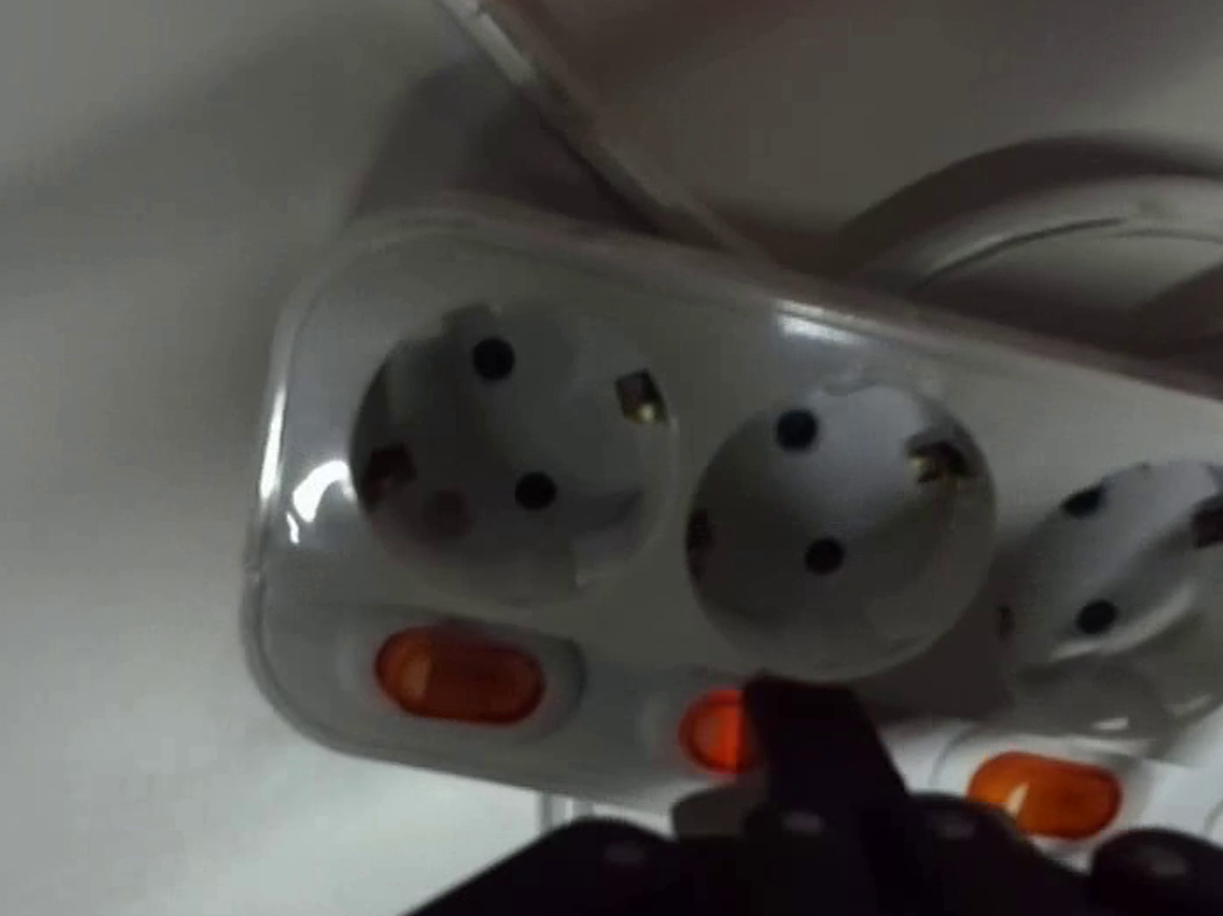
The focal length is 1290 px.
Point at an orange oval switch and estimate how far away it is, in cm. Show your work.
Location: (1053, 792)
Edges: (970, 782), (1118, 811)
Span in the image = √((1118 − 970)² + (811 − 782)²) = 151 px
True span ≈ 2.2 cm
Depth = focal length × true span ÷ span in the image = 1290 × 2.2 ÷ 151 = 18.8 cm
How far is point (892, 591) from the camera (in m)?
0.17
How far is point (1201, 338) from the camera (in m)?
0.21
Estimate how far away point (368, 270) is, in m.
0.14
